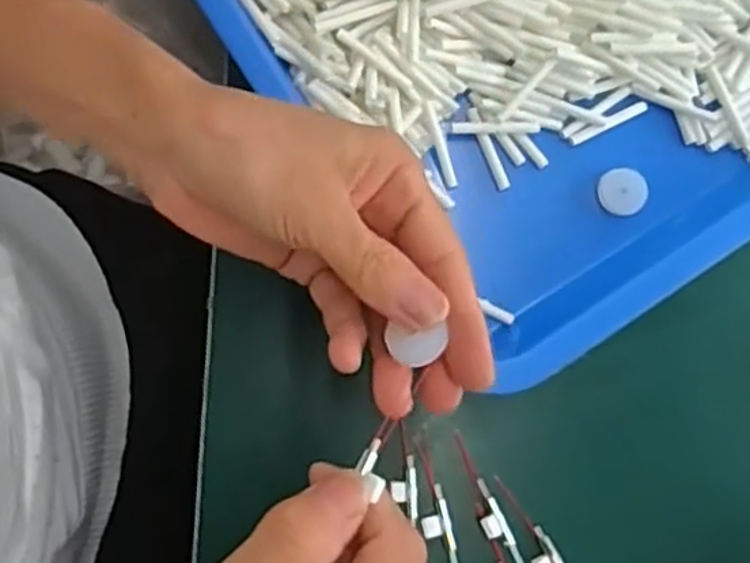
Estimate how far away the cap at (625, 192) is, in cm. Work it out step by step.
Endpoints: (595, 192), (649, 192)
Actual span ≈ 2.4 cm
Apparent span = 649 − 595 = 54 px
Focal length ≈ 810 px
Depth = focal length × actual span ÷ apparent span = 810 × 2.4 ÷ 54 = 36.0 cm
